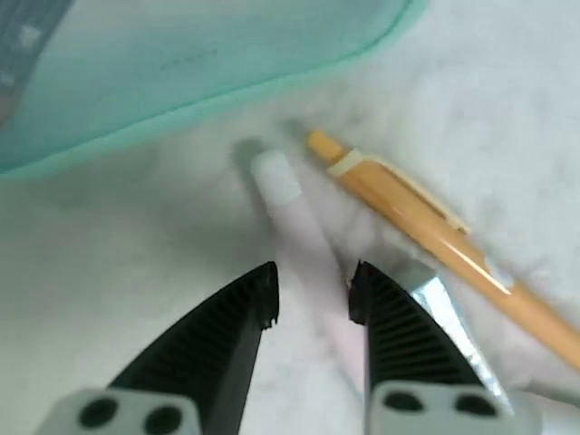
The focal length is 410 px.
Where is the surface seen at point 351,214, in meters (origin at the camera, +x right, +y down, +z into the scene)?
(0.020, -0.001, 0.160)

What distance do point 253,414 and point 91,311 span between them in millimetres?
74

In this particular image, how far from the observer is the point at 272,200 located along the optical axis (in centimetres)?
14.7

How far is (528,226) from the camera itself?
0.554 ft

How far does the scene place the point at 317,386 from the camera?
165 mm

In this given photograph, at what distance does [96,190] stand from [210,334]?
79mm

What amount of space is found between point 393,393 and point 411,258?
0.096m

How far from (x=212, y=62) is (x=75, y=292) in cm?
9.8

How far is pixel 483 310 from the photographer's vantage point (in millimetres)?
169

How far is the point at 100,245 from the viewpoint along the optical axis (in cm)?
15.0

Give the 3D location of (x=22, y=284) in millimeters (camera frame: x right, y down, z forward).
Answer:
(-101, 24, 148)

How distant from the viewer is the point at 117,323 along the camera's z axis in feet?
0.506

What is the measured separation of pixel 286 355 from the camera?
162 mm

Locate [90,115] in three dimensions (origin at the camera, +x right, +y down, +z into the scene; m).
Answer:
(-0.076, -0.037, 0.148)

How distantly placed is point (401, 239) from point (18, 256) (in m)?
0.143

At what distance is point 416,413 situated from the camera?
6.9 cm

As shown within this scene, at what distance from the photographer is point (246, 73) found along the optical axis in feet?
0.496

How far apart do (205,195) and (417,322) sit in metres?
0.090
